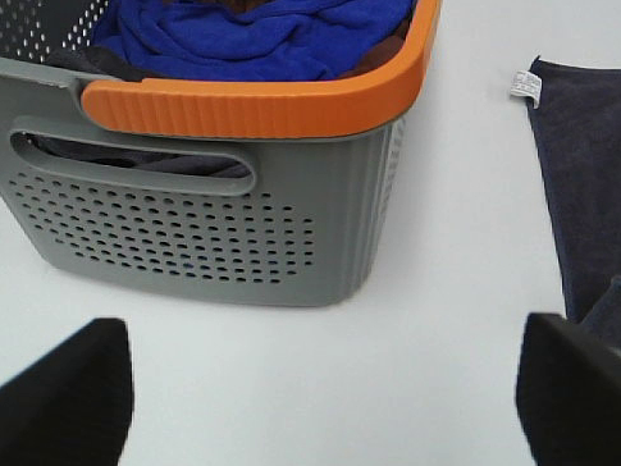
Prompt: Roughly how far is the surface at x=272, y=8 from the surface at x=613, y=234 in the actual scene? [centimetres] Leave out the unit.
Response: 32.7

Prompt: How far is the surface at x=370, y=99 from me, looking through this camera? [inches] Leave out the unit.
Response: 10.2

